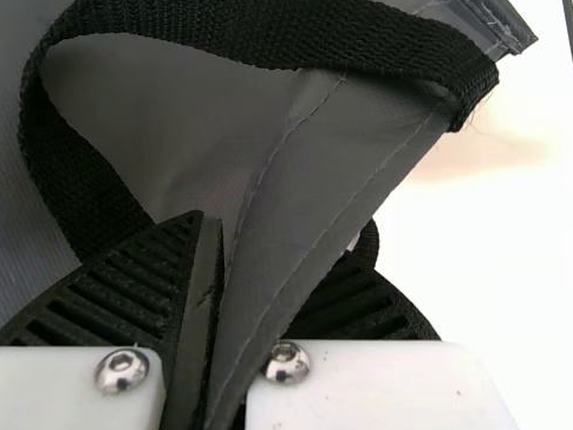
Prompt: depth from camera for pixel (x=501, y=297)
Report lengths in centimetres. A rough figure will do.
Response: 44 cm

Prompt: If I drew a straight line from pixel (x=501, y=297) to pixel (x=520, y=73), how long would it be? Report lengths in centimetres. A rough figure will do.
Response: 22 cm

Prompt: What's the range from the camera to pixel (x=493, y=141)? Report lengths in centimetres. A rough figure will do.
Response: 45 cm

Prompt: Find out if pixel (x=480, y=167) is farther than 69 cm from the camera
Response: No

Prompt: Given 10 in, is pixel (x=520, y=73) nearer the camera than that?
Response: No

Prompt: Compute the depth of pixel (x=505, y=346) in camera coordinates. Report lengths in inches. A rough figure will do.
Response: 17 in

